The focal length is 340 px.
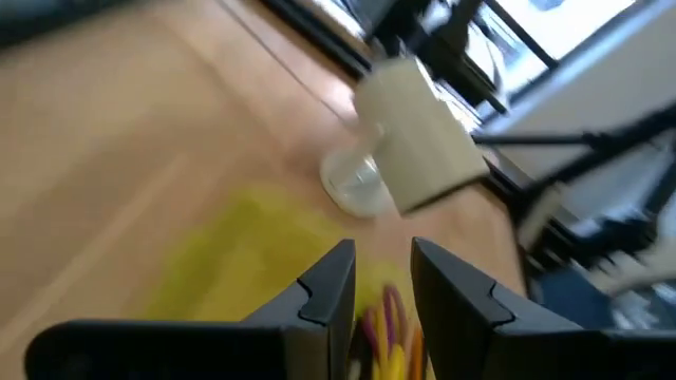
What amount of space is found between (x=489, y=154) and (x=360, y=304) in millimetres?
574

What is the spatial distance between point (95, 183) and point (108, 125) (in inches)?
2.51

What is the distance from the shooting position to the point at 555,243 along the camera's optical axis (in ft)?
2.59

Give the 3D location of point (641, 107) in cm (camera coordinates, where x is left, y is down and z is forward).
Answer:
(-253.7, -73.4, 285.6)

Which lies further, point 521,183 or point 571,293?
point 571,293

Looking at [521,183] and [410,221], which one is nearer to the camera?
[410,221]

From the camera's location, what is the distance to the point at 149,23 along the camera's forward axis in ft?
1.33

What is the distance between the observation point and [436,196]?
13.93 inches

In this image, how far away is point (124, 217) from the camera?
27.0 cm

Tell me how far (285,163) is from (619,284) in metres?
1.90

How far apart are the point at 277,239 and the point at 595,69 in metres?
3.55

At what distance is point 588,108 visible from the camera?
9.908 feet

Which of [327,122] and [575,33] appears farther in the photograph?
[575,33]

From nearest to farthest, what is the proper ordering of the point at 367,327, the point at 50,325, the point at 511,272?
the point at 50,325 → the point at 367,327 → the point at 511,272

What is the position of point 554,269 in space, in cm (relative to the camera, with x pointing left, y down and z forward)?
(-52.1, 18.5, 83.0)

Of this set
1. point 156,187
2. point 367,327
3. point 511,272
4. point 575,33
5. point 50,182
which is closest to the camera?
point 50,182

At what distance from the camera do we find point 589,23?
297.5cm

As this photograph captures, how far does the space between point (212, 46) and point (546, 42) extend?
12.021 feet

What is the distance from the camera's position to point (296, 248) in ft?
1.16

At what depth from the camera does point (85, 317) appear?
0.729 ft

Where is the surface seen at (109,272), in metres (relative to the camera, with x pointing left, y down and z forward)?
(0.167, 0.057, 0.244)

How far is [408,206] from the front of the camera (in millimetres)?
354

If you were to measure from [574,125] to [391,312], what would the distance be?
3.55 m
